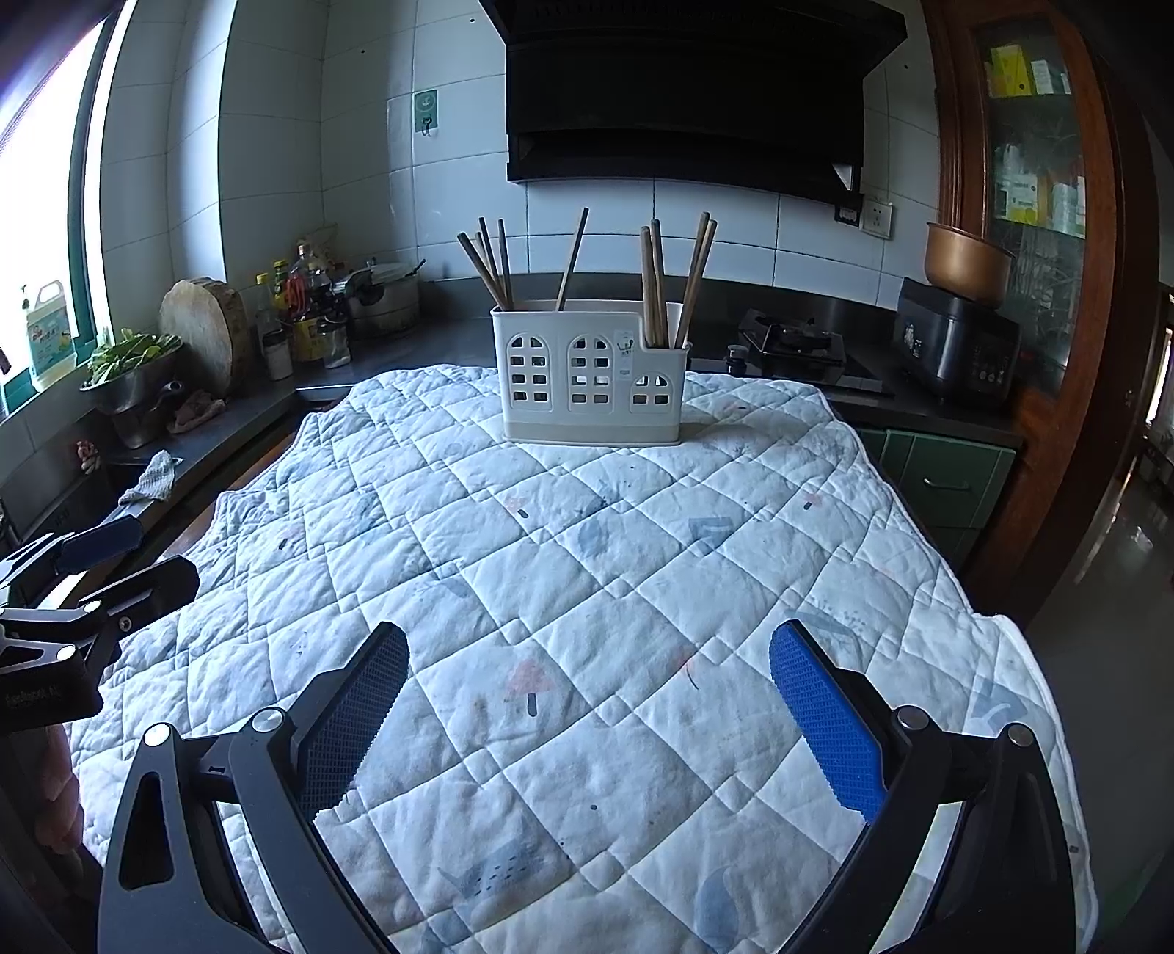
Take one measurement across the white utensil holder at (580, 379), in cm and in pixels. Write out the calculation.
Real size ≈ 18.6 cm
Edge pixels: (499, 373), (684, 373)
Apparent size = 684 − 499 = 185 px
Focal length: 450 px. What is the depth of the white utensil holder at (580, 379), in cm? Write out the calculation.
Depth = focal length × real size ÷ apparent size = 450 × 18.6 ÷ 185 = 45.2 cm
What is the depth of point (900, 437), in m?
0.677
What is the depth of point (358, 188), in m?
0.963
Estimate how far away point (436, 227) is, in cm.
103.6
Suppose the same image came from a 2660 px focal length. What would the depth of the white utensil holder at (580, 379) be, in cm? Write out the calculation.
Depth = focal length × real size ÷ apparent size = 2660 × 18.6 ÷ 185 = 267.4 cm
